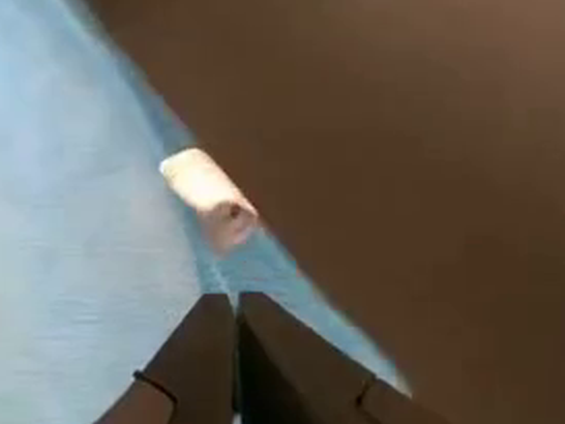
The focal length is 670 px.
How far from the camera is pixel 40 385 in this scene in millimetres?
185

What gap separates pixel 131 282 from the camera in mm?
207

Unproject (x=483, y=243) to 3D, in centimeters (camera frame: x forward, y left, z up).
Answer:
(21.8, -6.0, -0.9)

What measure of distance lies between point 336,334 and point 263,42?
147 mm

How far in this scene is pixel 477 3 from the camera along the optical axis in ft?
0.993

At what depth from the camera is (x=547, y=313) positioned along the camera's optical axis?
0.662 ft

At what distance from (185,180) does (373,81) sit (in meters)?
0.090

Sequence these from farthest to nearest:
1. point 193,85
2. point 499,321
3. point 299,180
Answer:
point 193,85, point 299,180, point 499,321

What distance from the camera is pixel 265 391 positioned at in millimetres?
83

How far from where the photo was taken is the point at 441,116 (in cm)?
25.7

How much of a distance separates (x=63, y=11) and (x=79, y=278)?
0.165 metres

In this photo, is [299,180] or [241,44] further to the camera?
[241,44]

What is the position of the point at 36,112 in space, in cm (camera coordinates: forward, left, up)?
(26.6, 10.2, 4.1)

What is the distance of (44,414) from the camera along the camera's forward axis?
18.0 cm

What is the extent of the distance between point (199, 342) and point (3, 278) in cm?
15.2

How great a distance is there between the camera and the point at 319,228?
0.225 m

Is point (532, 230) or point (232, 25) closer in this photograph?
point (532, 230)

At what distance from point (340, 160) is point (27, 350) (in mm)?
124

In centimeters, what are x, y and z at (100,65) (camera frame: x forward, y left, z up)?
(28.6, 8.0, 6.5)

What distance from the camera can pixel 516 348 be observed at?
195 mm

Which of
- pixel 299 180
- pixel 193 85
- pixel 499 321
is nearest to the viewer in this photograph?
pixel 499 321

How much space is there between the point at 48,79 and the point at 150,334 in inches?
5.58

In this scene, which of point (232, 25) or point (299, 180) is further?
point (232, 25)
